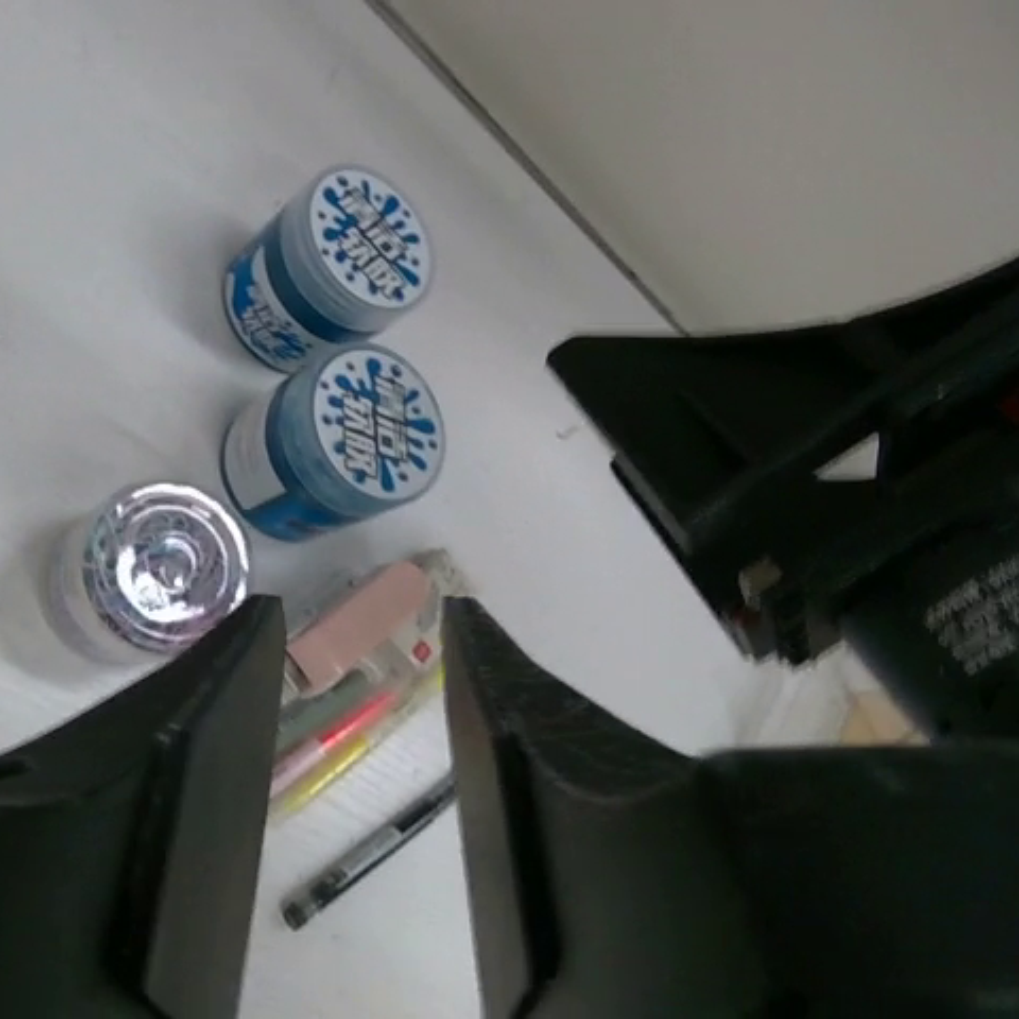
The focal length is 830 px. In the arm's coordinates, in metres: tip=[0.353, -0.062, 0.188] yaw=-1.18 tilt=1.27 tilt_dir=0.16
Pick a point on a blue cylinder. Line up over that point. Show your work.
Blue cylinder: at (336, 266)
Spot straight below the gripper: (66, 696)
Gap right in the picture ≈ 0.061 m
Gap up in the picture ≈ 0.156 m
Picture right, in the arm's axes = (cos(yaw), sin(yaw)) = (cos(-1.18), sin(-1.18)) = (0.381, -0.925)
Picture up, in the arm's axes = (-sin(yaw), cos(yaw)) = (0.925, 0.381)
Move = gap right × picture right + gap up × picture up = 0.061 × (0.381, -0.925) + 0.156 × (0.925, 0.381) = (0.168, 0.003) m
Target = tip + move = (0.353, -0.062) + (0.168, 0.003) = (0.521, -0.059) m
Distance to move = √(0.168² + 0.003²) = 0.168 m
Lined up to begin with (within 0.02 m)? 0.168 ≥ 0.02, so no
